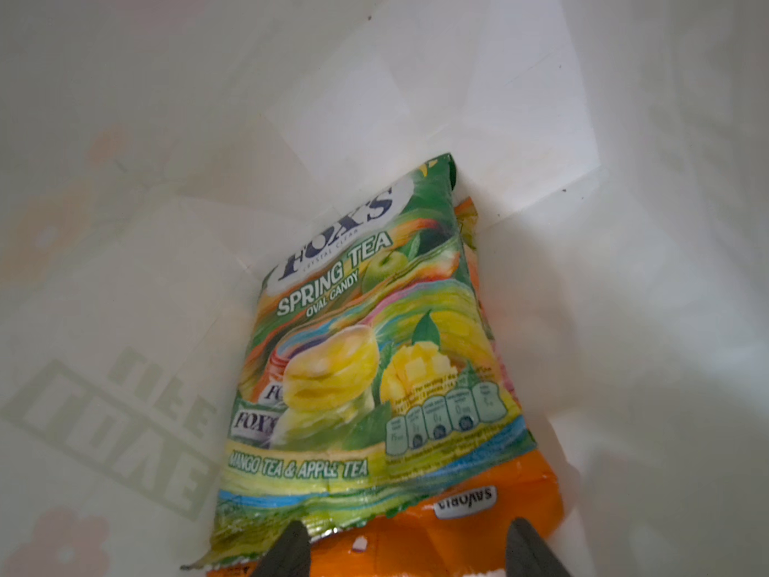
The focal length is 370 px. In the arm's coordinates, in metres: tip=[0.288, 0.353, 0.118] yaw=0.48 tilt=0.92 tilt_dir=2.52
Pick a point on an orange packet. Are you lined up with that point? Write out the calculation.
Orange packet: at (487, 514)
Going straight down, the gripper lands at: (457, 520)
Offset right in the image ≈ 0.009 m
Offset up in the image ≈ 0.002 m
Image right, in the arm's axes = (cos(yaw), sin(yaw)) = (cos(0.48), sin(0.48)) = (0.887, 0.462)
Image up, in the arm's axes = (-sin(yaw), cos(yaw)) = (-0.462, 0.887)
Move = offset right * image right + offset up * image up = 0.009 * (0.887, 0.462) + 0.002 * (-0.462, 0.887) = (0.007, 0.006) m
New position = tip + move = (0.288, 0.353) + (0.007, 0.006) = (0.295, 0.359) m
Length of the move = sqrt(0.007^2 + 0.006^2) = 0.009 m
Lined up (within 0.02 m)? 0.009 < 0.02, so yes
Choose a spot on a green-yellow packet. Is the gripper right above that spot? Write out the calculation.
Green-yellow packet: at (362, 356)
Going straight down, the gripper lands at: (457, 520)
Offset right in the image ≈ -0.037 m
Offset up in the image ≈ 0.055 m
Image right, in the arm's axes = (cos(yaw), sin(yaw)) = (cos(0.48), sin(0.48)) = (0.887, 0.462)
Image up, in the arm's axes = (-sin(yaw), cos(yaw)) = (-0.462, 0.887)
Move = offset right * image right + offset up * image up = -0.037 * (0.887, 0.462) + 0.055 * (-0.462, 0.887) = (-0.058, 0.032) m
New position = tip + move = (0.288, 0.353) + (-0.058, 0.032) = (0.230, 0.385) m
Length of the move = sqrt((-0.058)^2 + 0.032^2) = 0.066 m
Lined up (within 0.02 m)? 0.066 >= 0.02, so no
